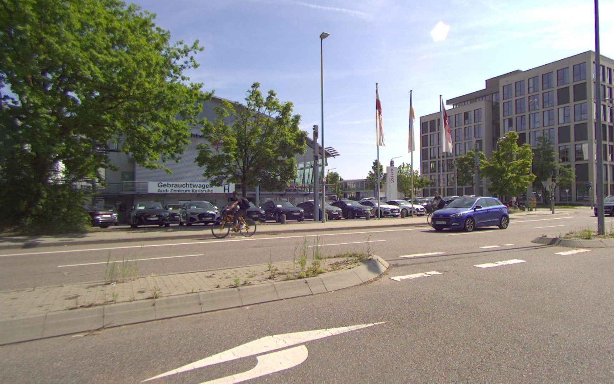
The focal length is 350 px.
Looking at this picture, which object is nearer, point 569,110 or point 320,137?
point 320,137

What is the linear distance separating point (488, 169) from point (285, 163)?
65.5 ft

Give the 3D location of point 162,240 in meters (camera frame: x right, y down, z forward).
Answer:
(-4.91, 1.58, 12.14)

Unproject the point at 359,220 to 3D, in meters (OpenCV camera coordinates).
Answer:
(2.86, 1.51, 19.05)

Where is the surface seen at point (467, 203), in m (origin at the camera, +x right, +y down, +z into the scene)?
(7.21, 0.50, 15.49)

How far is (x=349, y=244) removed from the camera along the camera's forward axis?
9702mm

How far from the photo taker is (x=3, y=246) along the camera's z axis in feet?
36.8

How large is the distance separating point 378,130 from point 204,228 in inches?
516

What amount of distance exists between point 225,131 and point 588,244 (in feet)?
50.4

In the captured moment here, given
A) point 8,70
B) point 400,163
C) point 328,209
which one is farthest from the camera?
point 400,163

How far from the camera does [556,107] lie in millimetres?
65390

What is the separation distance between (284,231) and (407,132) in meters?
14.1

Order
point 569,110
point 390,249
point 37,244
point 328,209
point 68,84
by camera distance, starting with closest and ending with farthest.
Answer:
point 390,249 → point 37,244 → point 68,84 → point 328,209 → point 569,110

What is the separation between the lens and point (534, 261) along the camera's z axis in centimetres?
705

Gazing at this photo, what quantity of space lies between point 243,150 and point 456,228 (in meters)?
11.6

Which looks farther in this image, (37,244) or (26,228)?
(26,228)

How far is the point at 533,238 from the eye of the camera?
1030cm

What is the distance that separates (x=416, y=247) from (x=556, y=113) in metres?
73.6

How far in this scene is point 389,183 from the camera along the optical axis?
3263cm

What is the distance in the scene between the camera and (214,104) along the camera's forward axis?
1738 centimetres

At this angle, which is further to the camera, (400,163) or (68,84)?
(400,163)

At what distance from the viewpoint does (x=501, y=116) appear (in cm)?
7474

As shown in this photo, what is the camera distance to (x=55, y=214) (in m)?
15.0
